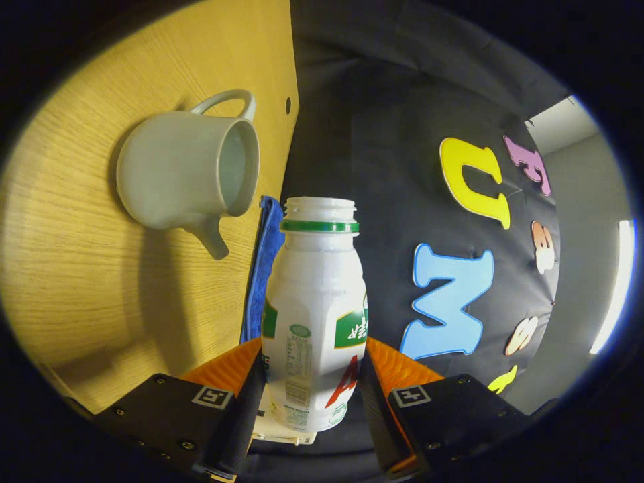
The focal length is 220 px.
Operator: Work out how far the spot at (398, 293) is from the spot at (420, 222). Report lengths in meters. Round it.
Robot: 0.20 meters.
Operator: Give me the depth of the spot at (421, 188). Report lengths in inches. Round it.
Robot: 20 inches.
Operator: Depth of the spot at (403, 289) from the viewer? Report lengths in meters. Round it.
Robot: 0.47 meters.
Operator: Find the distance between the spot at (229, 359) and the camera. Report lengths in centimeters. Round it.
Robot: 9 centimeters.
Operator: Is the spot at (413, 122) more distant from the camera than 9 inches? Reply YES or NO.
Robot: YES.
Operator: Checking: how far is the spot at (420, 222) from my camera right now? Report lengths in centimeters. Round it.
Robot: 49 centimeters.
